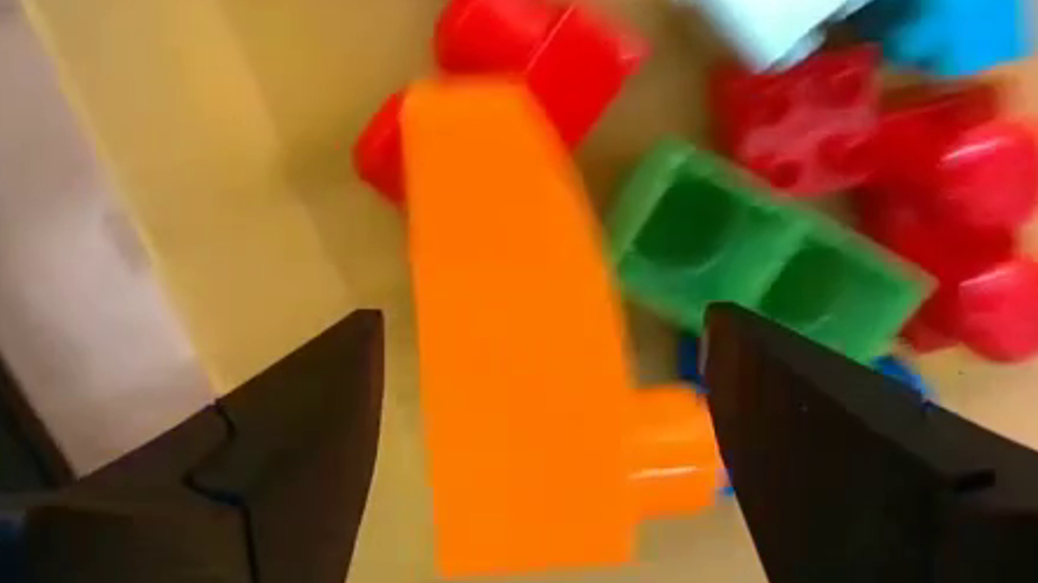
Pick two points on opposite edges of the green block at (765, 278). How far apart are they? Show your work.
True size ≈ 7.0 cm
Endpoints: (617, 199), (891, 346)
Size in pixels = √((891 - 617)² + (346 - 199)²) = 311 px
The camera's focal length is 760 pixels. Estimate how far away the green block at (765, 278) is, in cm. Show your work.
Depth = focal length × true size / size in pixels = 760 × 7.0 / 311 = 17.1 cm
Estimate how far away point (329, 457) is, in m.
0.08
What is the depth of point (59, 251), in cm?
19.7
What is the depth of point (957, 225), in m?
0.17
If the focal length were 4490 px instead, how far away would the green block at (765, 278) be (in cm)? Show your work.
Depth = focal length × true size / size in pixels = 4490 × 7.0 / 311 = 101.1 cm
